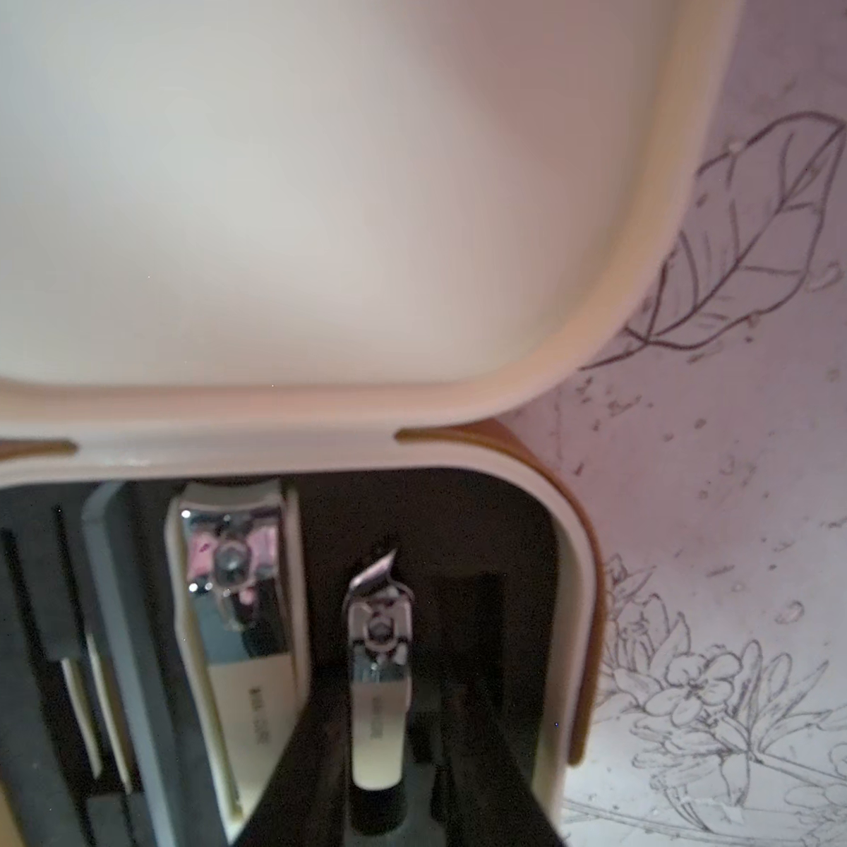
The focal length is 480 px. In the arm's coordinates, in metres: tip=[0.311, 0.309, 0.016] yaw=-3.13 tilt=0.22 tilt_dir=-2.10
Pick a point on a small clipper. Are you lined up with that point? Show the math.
Small clipper: pixel (378, 646)
Going straight down, the gripper lands at: (399, 684)
Error right in the picture ≈ -0.005 m
Error up in the picture ≈ 0.017 m
Picture right, in the arm's axes = (cos(yaw), sin(yaw)) = (cos(-3.13), sin(-3.13)) = (-1.000, -0.012)
Picture up, in the arm's axes = (-sin(yaw), cos(yaw)) = (0.012, -1.000)
Move = error right × picture right + error up × picture up = -0.005 × (-1.000, -0.012) + 0.017 × (0.012, -1.000) = (0.005, -0.017) m
Goal = tip + move = (0.311, 0.309) + (0.005, -0.017) = (0.316, 0.292) m
Distance to move = √(0.005² + (-0.017)²) = 0.018 m
Lined up (within 0.02 m)? 0.018 < 0.02, so yes
